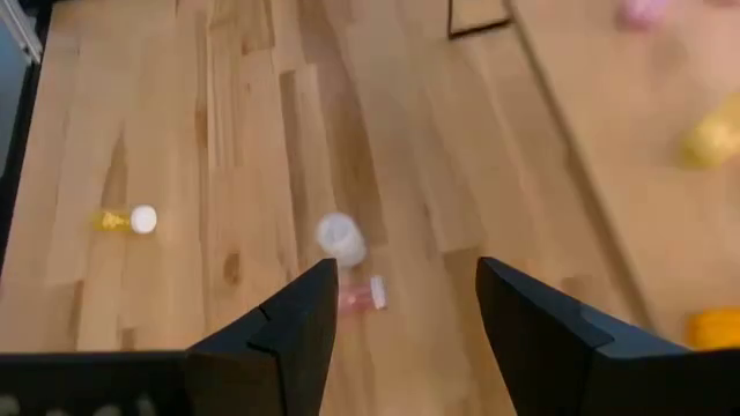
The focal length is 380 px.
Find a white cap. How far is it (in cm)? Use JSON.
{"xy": [142, 214], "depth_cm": 37.5}
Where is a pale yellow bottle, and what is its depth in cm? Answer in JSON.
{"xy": [712, 139], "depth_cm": 19.7}
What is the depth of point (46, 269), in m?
0.379
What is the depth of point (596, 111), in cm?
21.0
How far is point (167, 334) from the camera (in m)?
0.344
